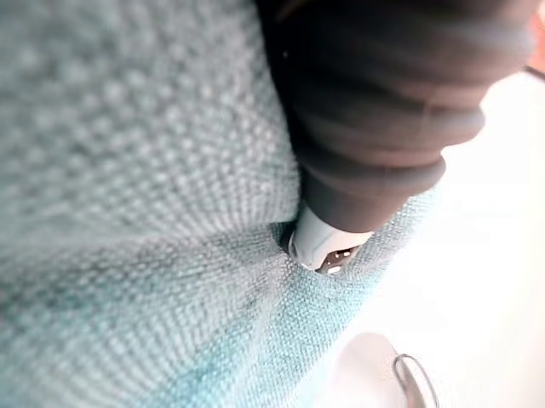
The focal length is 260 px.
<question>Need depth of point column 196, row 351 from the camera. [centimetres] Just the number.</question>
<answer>7.9</answer>
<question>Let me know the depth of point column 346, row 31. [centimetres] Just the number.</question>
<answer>4.7</answer>
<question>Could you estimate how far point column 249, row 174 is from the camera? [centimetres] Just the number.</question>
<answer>6.7</answer>
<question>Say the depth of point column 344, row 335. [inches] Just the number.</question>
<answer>4.3</answer>
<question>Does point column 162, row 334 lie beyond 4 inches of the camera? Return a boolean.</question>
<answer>False</answer>
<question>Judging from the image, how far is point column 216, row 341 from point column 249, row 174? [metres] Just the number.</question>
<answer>0.055</answer>
